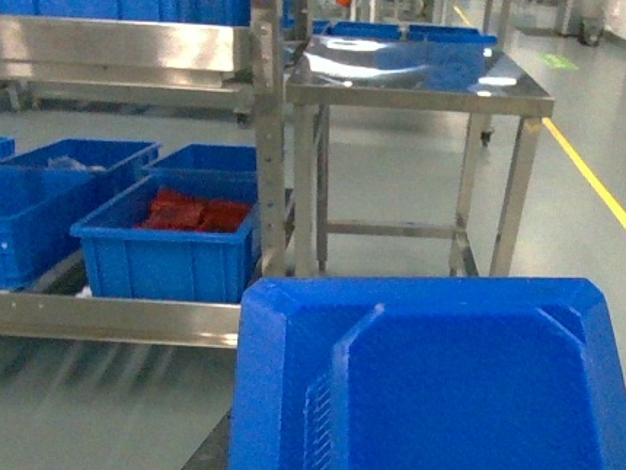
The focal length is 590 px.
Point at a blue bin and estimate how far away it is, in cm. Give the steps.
Location: (188, 267)
Edge pixels: (73, 233), (259, 240)
Size in pixels = √((259 - 73)² + (240 - 233)²) = 186 px
Real size ≈ 38.1 cm
Distance from the camera = focal length · real size / size in pixels = 590 · 38.1 / 186 = 120.9 cm
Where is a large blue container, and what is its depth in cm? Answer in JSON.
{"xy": [433, 453], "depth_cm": 6.4}
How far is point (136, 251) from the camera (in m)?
1.21
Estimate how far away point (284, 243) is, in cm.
129.2
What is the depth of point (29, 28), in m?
0.93
